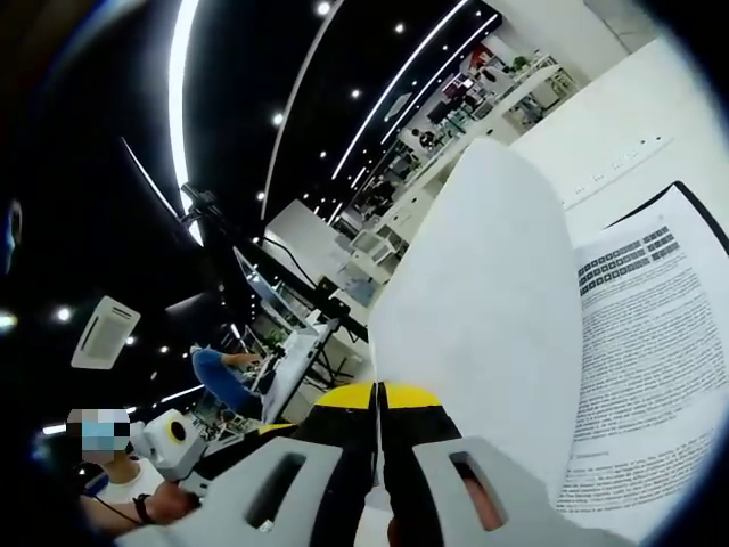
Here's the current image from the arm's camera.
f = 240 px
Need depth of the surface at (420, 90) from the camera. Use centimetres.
467.9

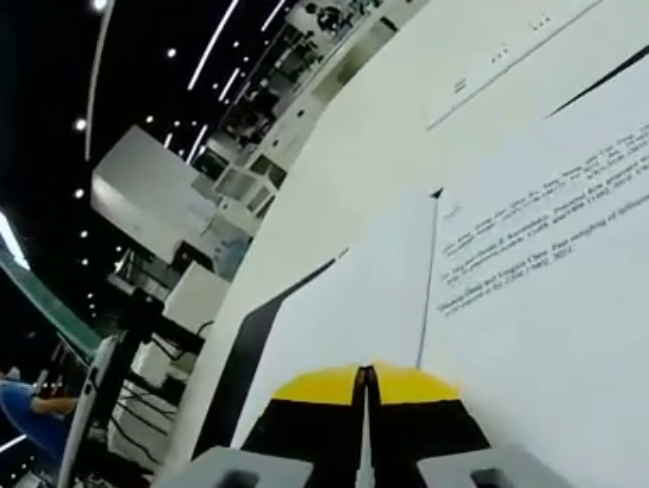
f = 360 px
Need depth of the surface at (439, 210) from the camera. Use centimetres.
19.1

